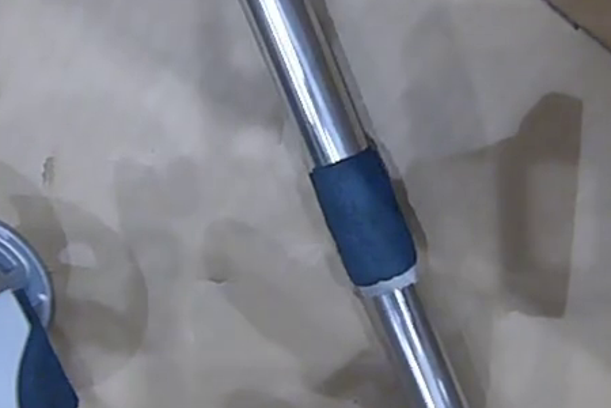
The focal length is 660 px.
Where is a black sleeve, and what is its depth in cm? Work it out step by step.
Location: (360, 223)
Endpoints: (344, 159), (390, 286)
Size in pixels = sqrt((390 - 344)^2 + (286 - 159)^2) = 135 px
Actual size ≈ 3.5 cm
Distance = focal length * actual size / size in pixels = 660 * 3.5 / 135 = 17.1 cm
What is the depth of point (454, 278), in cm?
18.8
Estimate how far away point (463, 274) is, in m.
0.188
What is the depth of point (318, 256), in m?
0.184
